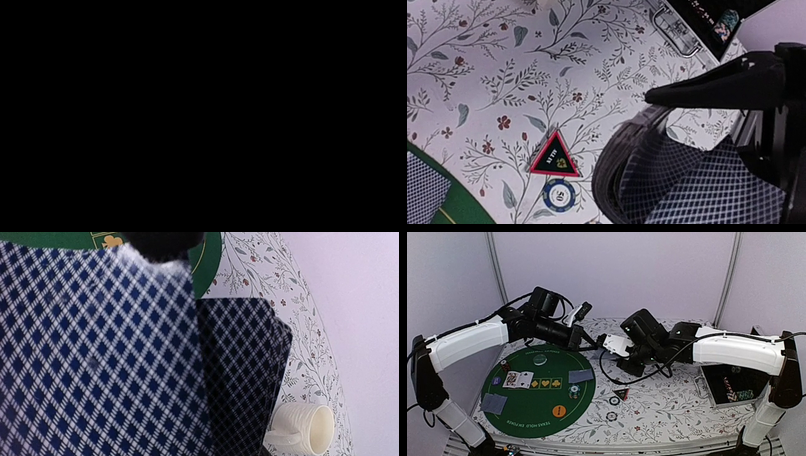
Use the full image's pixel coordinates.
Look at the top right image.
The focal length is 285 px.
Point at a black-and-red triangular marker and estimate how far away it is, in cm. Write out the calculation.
Position in the image: (555, 158)
Edges: (554, 175), (558, 131)
Size in the image = sqrt((558 - 554)^2 + (175 - 131)^2) = 44 px
True size ≈ 5.3 cm
Depth = focal length * true size / size in the image = 285 * 5.3 / 44 = 34.3 cm
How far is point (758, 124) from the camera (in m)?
0.187
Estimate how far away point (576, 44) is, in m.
0.395
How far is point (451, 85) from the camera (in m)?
0.278
